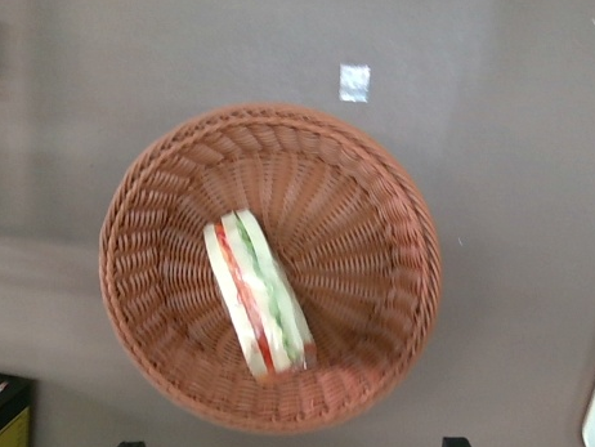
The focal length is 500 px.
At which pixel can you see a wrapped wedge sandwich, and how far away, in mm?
(256, 295), 397 mm

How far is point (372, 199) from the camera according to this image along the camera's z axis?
45.5cm

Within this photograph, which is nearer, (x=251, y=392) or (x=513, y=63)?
(x=513, y=63)

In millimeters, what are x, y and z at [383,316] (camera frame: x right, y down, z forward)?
(81, 88, 465)

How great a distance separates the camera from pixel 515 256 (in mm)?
469

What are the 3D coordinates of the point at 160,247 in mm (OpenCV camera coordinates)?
(-128, 24, 476)

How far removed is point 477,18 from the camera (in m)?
0.439

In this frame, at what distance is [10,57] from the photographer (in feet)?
1.543

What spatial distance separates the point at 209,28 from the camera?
456 mm

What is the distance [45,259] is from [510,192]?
0.451 m

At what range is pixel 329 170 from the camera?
0.455 meters

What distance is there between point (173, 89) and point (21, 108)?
141 mm

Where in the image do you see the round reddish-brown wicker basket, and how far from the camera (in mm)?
(370,206), 458 mm

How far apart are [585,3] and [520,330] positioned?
0.302m

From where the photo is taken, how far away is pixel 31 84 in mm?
473

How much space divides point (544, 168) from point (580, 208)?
2.09 inches

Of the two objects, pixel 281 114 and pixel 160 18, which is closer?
pixel 281 114

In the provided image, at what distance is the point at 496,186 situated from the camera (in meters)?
0.459

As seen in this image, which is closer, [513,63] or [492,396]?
[513,63]
